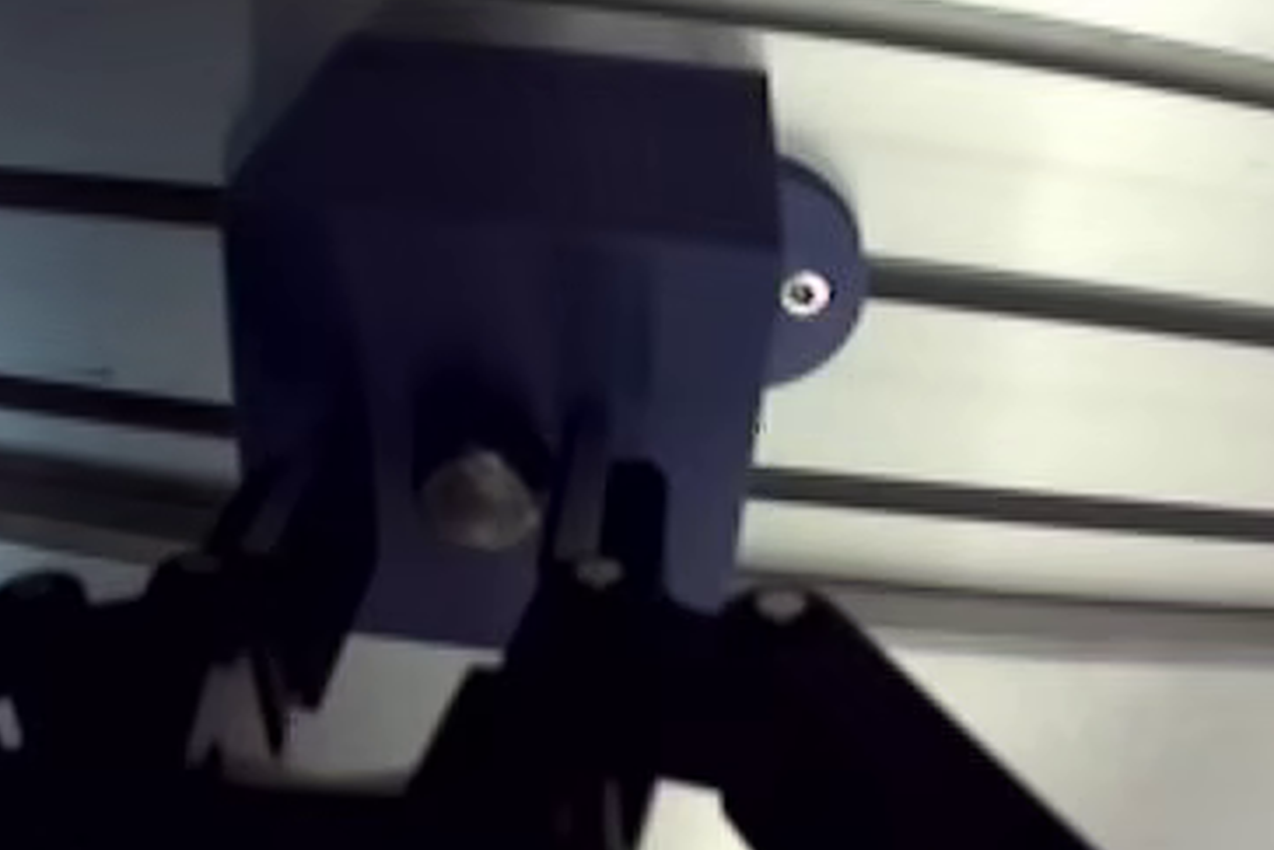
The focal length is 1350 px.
Any idea how wide the shiny bolt near column 477, row 491 is in centimetres? -> 1.6 cm
